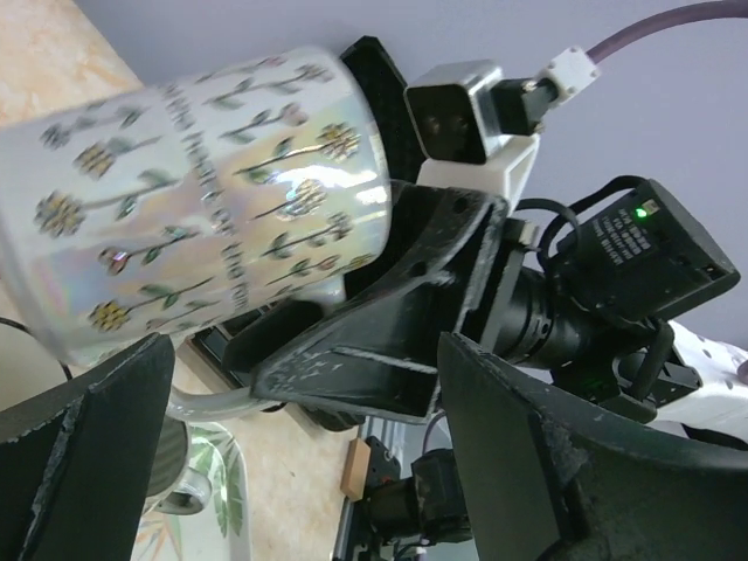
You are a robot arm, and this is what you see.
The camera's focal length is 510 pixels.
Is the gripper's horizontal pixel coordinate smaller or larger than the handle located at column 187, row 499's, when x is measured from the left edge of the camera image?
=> Larger.
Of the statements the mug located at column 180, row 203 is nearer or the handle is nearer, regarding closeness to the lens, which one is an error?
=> The handle is nearer.
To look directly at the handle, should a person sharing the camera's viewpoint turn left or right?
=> Left.
